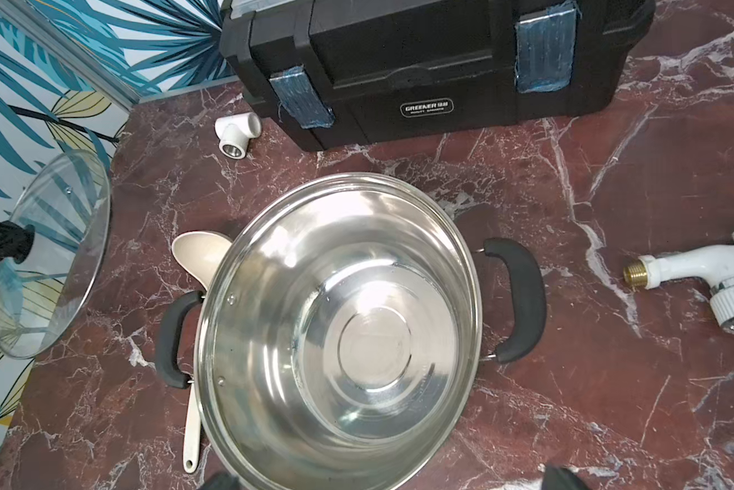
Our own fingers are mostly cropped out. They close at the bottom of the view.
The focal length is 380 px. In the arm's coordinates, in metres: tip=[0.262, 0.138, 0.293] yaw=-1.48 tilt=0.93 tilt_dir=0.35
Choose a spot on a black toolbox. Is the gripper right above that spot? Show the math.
Black toolbox: pixel (420, 38)
Where the gripper would land: (491, 463)
Offset right in the image ≈ -0.015 m
Offset up in the image ≈ 0.333 m
Image right, in the arm's axes = (cos(yaw), sin(yaw)) = (cos(-1.48), sin(-1.48)) = (0.091, -0.996)
Image up, in the arm's axes = (-sin(yaw), cos(yaw)) = (0.996, 0.091)
Move = offset right × image right + offset up × image up = -0.015 × (0.091, -0.996) + 0.333 × (0.996, 0.091) = (0.330, 0.045) m
Goal = tip + move = (0.262, 0.138) + (0.330, 0.045) = (0.592, 0.183) m
Length of the move = √(0.330² + 0.045²) = 0.333 m
Lined up (within 0.02 m)? 0.333 ≥ 0.02, so no
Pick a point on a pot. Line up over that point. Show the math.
Pot: pixel (338, 332)
Where the gripper would land: (491, 463)
Offset right in the image ≈ -0.158 m
Offset up in the image ≈ 0.125 m
Image right, in the arm's axes = (cos(yaw), sin(yaw)) = (cos(-1.48), sin(-1.48)) = (0.091, -0.996)
Image up, in the arm's axes = (-sin(yaw), cos(yaw)) = (0.996, 0.091)
Move = offset right × image right + offset up × image up = -0.158 × (0.091, -0.996) + 0.125 × (0.996, 0.091) = (0.110, 0.169) m
Goal = tip + move = (0.262, 0.138) + (0.110, 0.169) = (0.372, 0.307) m
Length of the move = √(0.110² + 0.169²) = 0.202 m
Lined up to begin with (within 0.02 m)? 0.202 ≥ 0.02, so no
